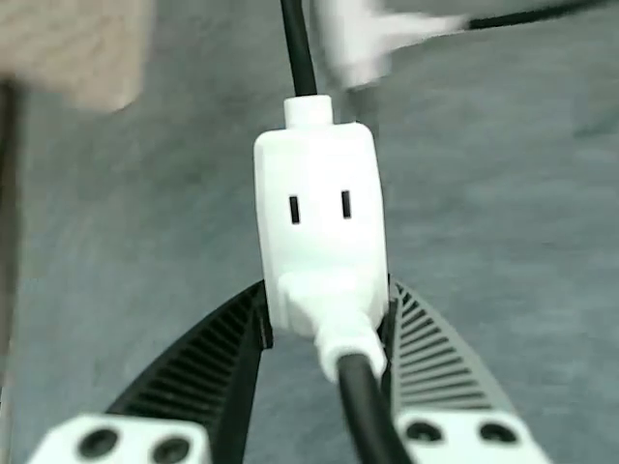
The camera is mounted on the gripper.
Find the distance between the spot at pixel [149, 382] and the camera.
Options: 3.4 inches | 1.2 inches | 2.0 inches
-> 3.4 inches
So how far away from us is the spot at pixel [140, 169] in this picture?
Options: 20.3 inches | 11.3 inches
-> 11.3 inches
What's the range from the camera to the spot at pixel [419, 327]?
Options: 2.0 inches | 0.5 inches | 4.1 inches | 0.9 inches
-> 4.1 inches
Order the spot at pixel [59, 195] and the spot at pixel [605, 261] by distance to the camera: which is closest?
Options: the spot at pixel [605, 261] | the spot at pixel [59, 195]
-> the spot at pixel [605, 261]
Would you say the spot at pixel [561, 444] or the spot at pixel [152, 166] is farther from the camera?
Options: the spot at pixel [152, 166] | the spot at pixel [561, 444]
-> the spot at pixel [152, 166]
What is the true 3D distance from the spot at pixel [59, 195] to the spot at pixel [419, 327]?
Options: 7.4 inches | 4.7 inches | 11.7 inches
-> 11.7 inches
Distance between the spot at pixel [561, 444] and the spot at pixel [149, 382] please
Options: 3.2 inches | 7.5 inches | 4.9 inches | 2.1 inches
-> 7.5 inches
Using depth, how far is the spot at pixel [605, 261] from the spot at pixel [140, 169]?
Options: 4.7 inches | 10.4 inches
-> 10.4 inches
